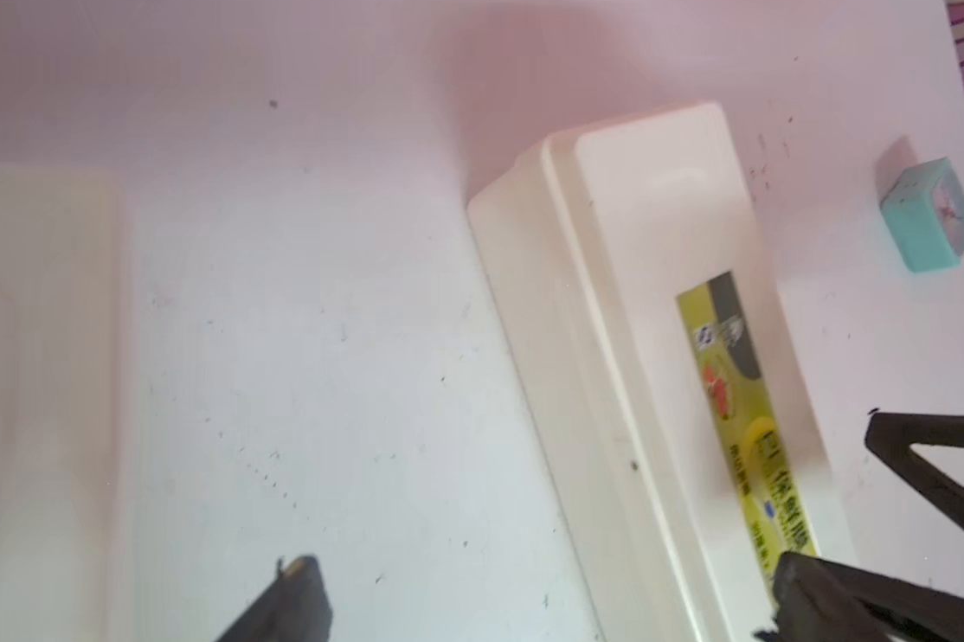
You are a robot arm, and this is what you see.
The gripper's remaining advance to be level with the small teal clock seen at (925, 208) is 0.321 meters.
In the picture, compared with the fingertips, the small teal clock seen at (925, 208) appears higher.
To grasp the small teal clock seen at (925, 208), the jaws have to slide right.
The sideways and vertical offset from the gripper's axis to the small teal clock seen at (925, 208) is 0.271 meters to the right and 0.066 meters down.
